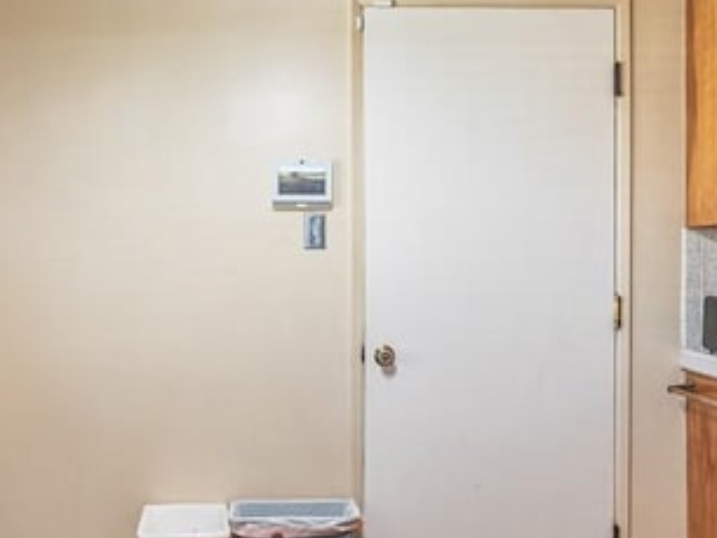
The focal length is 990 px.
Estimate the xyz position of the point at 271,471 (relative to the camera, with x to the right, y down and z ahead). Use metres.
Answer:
(-0.29, 0.67, 3.29)

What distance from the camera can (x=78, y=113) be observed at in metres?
3.26

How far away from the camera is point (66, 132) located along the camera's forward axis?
3.26 metres

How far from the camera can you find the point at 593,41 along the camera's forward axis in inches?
131

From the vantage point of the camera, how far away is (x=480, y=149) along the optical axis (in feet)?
10.8

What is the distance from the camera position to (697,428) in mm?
3277

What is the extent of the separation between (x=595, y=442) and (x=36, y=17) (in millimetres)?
2330

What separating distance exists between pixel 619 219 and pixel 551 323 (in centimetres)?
41

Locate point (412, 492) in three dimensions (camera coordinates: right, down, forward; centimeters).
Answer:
(18, 74, 328)

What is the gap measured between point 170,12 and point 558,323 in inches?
64.8

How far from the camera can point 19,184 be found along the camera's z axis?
3.25 meters

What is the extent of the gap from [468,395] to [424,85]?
1.04 meters

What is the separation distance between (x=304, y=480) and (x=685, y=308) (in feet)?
4.59

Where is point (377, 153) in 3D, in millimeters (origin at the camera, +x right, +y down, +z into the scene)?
(61, -380, 3270)

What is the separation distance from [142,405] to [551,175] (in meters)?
1.56

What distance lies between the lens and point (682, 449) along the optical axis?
3.36 m

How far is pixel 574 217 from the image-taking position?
331 cm

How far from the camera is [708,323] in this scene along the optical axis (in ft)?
10.6
